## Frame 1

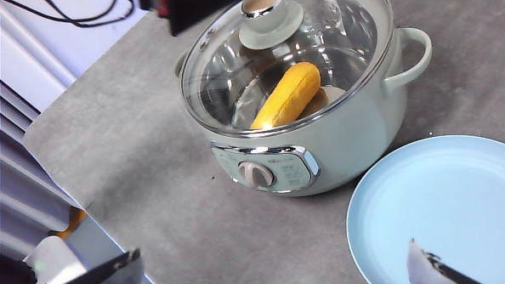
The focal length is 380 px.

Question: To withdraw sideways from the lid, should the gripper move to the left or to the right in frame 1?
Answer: left

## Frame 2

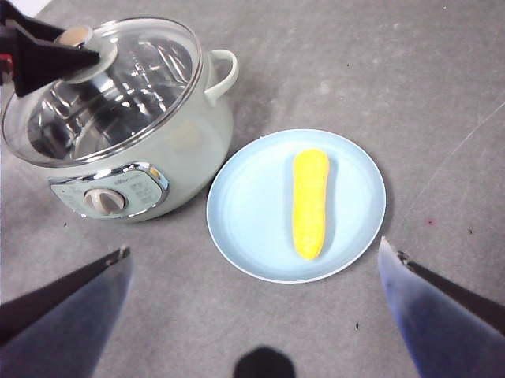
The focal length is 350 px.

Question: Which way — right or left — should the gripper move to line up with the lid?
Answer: left

